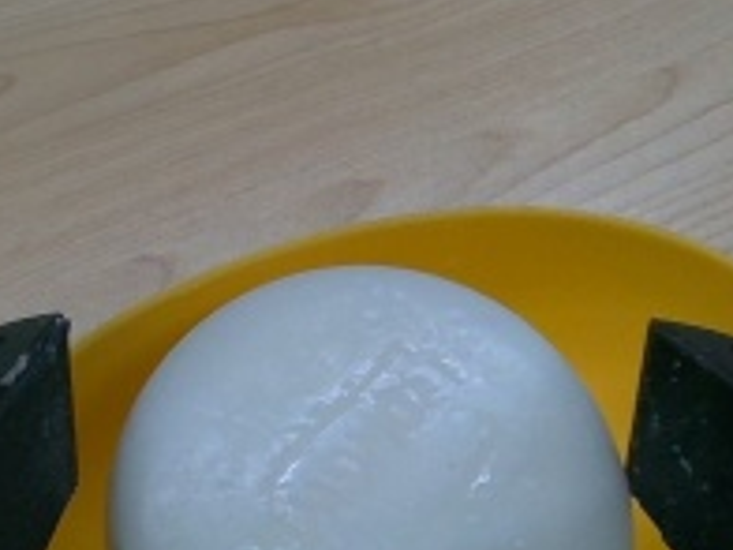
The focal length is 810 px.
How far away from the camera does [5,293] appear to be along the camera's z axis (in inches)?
6.55

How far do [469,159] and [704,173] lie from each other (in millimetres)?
55

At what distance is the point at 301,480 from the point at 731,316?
0.260ft

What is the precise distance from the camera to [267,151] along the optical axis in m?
0.190

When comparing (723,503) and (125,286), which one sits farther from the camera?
(125,286)

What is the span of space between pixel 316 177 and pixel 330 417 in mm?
118

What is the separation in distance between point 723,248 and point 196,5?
0.139 m

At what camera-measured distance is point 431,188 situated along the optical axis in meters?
0.190

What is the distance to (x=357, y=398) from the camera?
7.7cm

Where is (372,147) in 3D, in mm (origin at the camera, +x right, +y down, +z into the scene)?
(1, -30, 194)

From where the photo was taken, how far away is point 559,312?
115 mm

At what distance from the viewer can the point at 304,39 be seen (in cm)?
20.6

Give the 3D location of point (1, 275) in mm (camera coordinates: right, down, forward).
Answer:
(-79, 0, 168)

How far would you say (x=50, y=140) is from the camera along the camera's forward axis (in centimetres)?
18.5

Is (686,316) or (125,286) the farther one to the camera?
(125,286)

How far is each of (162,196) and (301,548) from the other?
4.96 inches

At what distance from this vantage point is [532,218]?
123 mm

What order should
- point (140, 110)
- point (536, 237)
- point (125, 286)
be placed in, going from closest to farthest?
1. point (536, 237)
2. point (125, 286)
3. point (140, 110)

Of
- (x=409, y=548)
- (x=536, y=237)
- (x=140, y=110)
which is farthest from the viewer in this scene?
(x=140, y=110)

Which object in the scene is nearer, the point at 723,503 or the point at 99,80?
the point at 723,503

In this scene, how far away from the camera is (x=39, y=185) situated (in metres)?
0.179

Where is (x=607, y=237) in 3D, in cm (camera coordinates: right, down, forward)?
(3.5, -0.5, 12.5)
